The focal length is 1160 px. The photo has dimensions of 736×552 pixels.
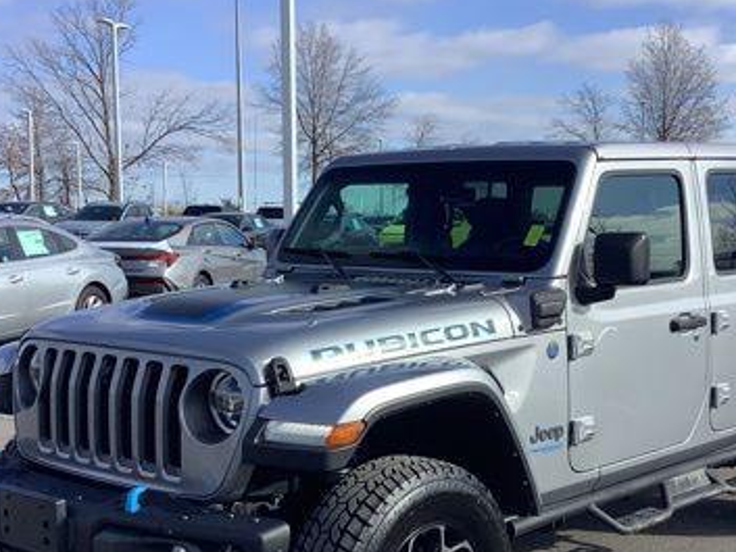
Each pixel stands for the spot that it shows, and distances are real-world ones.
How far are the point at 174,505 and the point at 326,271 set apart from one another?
184 cm

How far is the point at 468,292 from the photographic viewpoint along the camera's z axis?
4.39 metres

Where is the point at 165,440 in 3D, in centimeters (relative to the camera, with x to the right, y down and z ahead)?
(-65, 53, 371)

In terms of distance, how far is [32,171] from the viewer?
49.6 meters

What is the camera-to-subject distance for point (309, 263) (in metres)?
5.39

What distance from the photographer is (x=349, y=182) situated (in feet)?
17.8

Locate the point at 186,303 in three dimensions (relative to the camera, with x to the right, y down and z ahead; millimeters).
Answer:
(-674, 103, 4359)

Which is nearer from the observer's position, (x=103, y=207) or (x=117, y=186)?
(x=103, y=207)

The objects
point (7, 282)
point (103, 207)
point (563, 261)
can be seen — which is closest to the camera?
point (563, 261)

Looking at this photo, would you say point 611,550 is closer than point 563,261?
No

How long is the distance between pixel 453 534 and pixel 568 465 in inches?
29.1

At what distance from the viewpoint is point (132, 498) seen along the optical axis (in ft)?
11.7

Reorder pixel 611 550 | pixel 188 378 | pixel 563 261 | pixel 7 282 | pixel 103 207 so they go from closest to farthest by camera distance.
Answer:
pixel 188 378, pixel 563 261, pixel 611 550, pixel 7 282, pixel 103 207

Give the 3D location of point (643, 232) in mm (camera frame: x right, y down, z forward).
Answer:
(1134, -181, 4727)

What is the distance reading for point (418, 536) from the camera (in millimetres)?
3741

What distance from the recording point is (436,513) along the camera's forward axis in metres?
3.68

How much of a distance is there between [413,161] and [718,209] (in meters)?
1.43

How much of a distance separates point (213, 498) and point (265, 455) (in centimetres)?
29

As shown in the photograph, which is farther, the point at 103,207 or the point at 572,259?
the point at 103,207

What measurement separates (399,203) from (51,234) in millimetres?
8965

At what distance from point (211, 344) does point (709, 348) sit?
2.47 meters

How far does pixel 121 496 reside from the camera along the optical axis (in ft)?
12.2

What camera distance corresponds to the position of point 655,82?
3002cm
